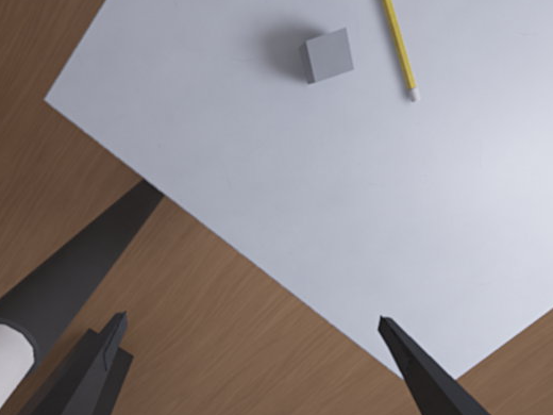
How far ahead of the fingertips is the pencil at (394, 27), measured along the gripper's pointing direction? 22.2 centimeters
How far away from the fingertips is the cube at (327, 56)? 23.4 centimeters
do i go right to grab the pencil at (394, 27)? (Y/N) Y
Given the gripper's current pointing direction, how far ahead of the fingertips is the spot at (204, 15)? 23.0 centimeters
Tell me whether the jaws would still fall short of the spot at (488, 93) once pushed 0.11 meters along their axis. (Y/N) Y
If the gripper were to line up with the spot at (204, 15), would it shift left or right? left
